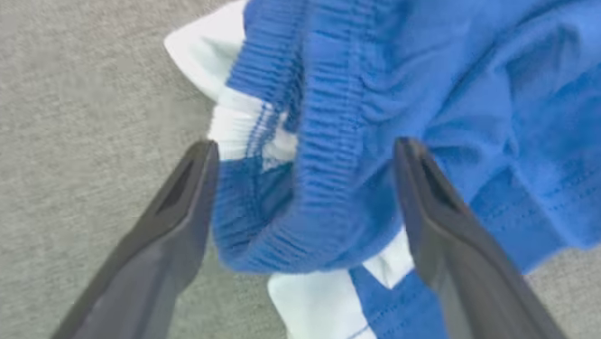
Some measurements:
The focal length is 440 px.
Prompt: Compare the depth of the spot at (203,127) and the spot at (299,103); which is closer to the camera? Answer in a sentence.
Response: The spot at (299,103) is the nearer one.

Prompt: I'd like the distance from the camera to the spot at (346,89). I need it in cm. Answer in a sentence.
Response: It's roughly 11.0 cm from the lens.

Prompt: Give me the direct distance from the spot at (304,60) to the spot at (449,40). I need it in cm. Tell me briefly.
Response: Roughly 3.8 cm in a straight line.

